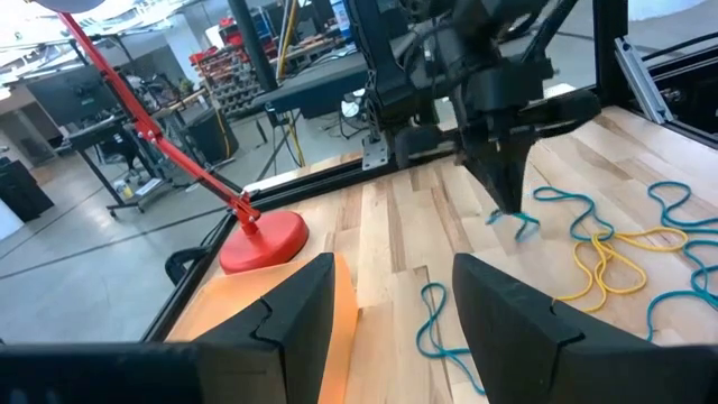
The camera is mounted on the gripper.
Relative to the camera, is the spot at [399, 242] nearer than the spot at [315, 153]? Format: JSON
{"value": true}
The spot at [476, 241] vs the spot at [67, 245]: is the first one nearer the camera? Format: JSON
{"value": true}
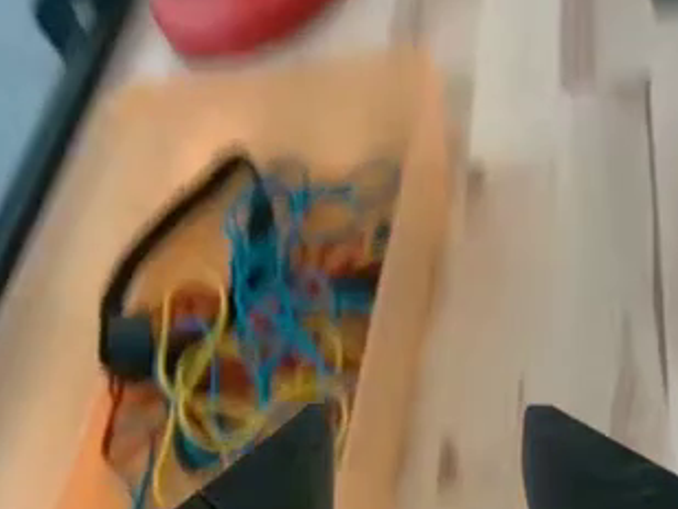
Relative to the camera, is the spot at [5, 389] nearer than the spot at [310, 472]? Format: JSON
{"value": false}
The spot at [341, 472] vs the spot at [312, 266]: is the first one nearer the camera? Format: JSON
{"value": true}
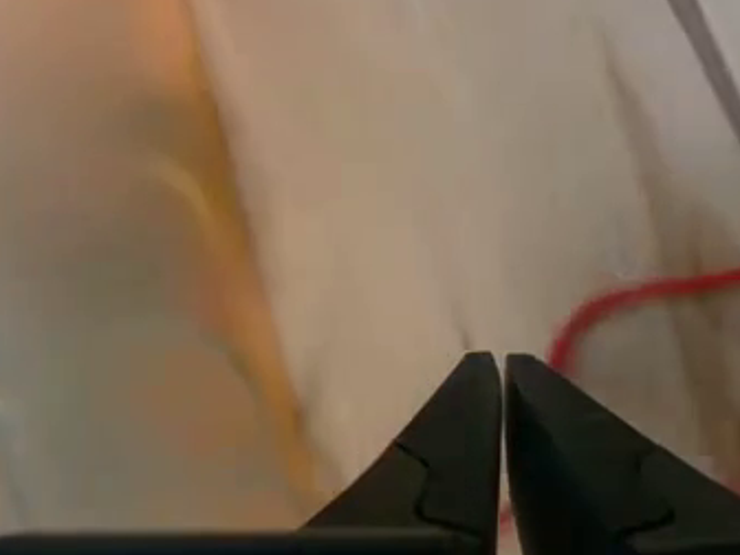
Relative to the camera, is the spot at [406, 375] nearer than the spot at [699, 58]? Format: JSON
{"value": false}
The spot at [177, 190] vs the spot at [734, 313]: is the first one nearer the camera? Format: JSON
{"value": false}
